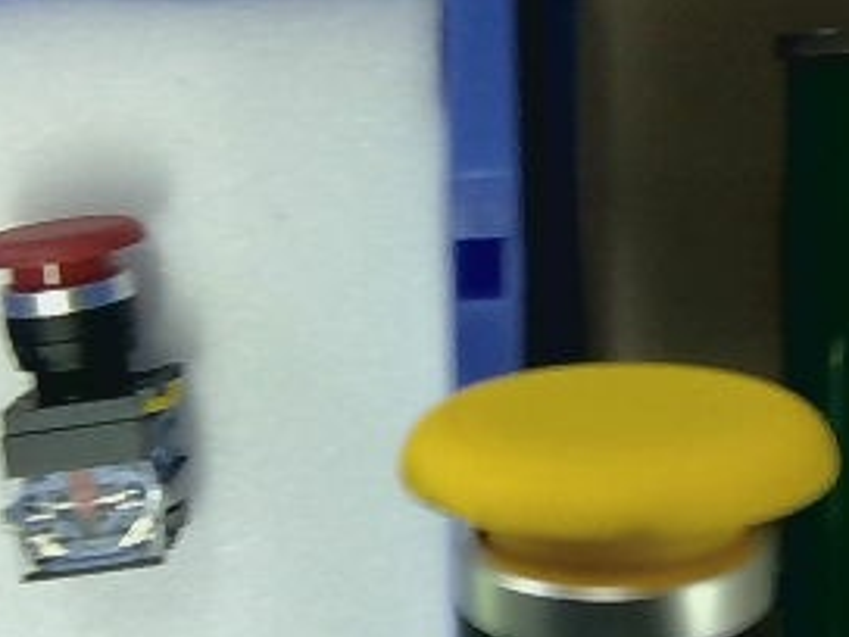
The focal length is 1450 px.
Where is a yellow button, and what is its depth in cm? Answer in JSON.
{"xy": [585, 463], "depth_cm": 14.4}
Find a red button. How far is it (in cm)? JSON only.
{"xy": [63, 251], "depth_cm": 31.0}
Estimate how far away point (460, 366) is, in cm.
24.2
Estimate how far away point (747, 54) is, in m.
0.367
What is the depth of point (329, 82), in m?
0.339
